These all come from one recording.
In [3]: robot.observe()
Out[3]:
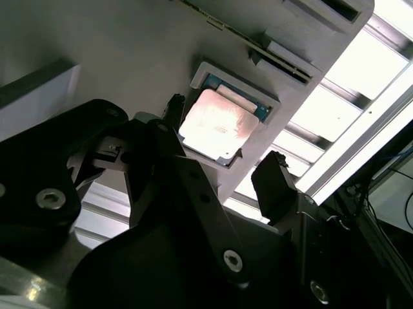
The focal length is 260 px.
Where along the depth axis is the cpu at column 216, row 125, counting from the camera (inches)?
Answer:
6.6 inches
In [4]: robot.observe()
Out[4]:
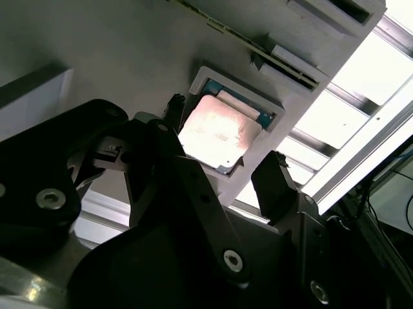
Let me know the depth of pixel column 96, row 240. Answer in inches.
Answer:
10.0 inches
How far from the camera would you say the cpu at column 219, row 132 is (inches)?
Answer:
6.3 inches
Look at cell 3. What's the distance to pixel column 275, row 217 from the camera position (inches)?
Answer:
4.9 inches
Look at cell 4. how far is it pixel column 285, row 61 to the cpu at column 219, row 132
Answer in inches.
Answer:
2.2 inches
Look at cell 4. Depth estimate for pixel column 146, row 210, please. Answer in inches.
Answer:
3.6 inches
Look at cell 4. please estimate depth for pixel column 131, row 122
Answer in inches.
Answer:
4.3 inches
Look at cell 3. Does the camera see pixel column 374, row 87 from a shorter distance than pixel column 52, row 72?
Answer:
No
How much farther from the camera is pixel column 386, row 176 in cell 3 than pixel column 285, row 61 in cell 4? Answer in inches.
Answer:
37.9 inches
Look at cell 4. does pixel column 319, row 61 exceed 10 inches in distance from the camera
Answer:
No
